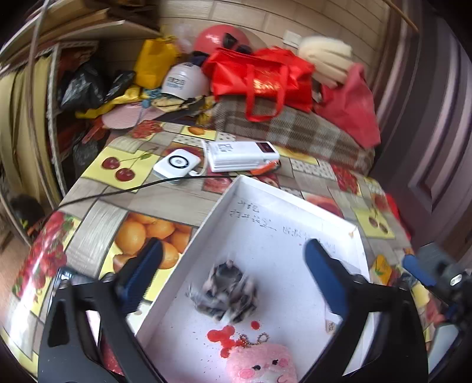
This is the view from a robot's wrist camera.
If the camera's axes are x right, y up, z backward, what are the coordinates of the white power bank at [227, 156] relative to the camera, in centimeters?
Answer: -1.3, 7.1, -34.8
